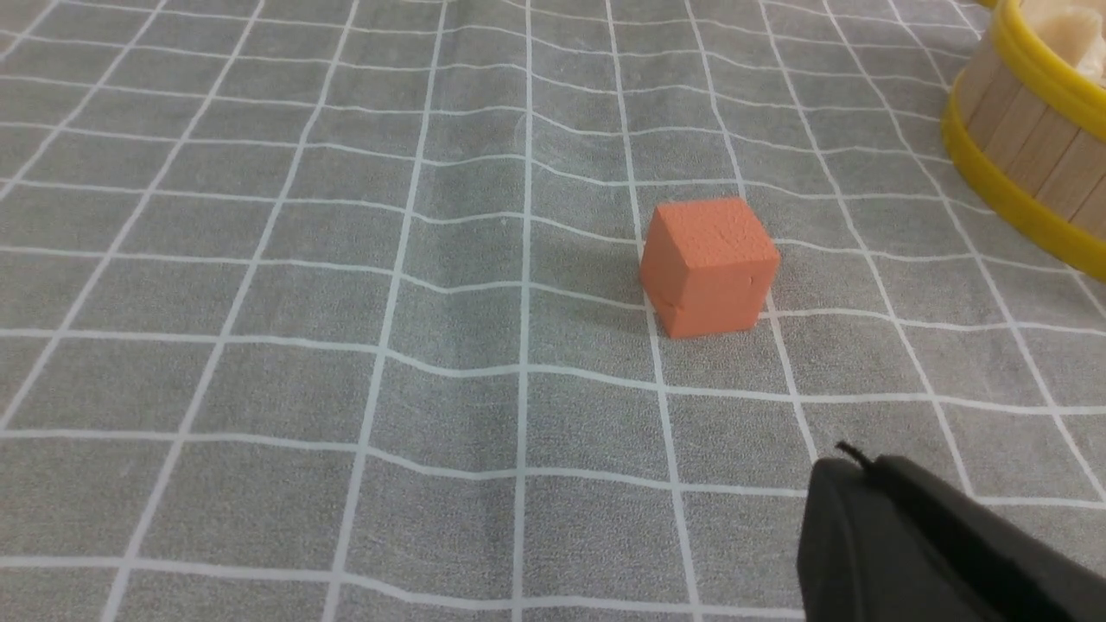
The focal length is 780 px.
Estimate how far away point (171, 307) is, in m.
0.27
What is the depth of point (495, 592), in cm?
20.9
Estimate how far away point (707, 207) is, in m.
0.29
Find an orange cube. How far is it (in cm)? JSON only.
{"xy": [711, 266], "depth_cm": 26.6}
